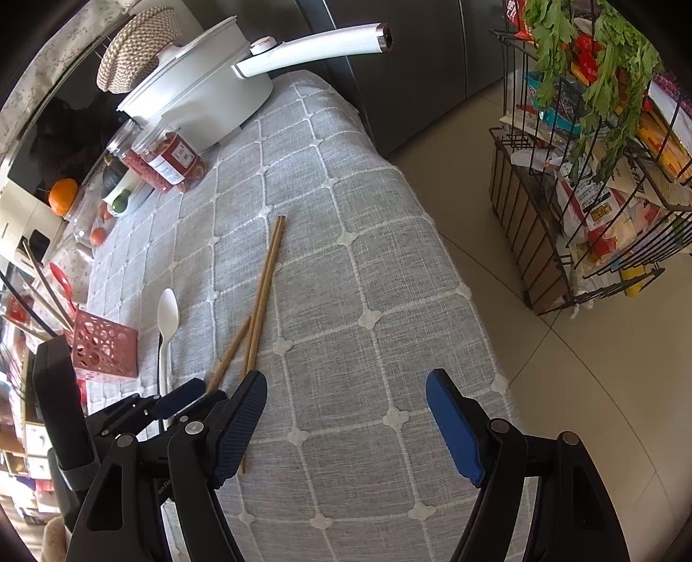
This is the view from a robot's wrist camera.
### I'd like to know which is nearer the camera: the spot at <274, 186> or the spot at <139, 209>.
The spot at <274, 186> sits closer.

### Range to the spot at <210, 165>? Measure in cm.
The camera is 31.5 centimeters from the spot at <210, 165>.

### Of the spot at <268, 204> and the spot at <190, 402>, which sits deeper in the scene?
That's the spot at <268, 204>.

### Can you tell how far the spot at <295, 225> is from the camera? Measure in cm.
Roughly 23.3 centimeters from the viewpoint.

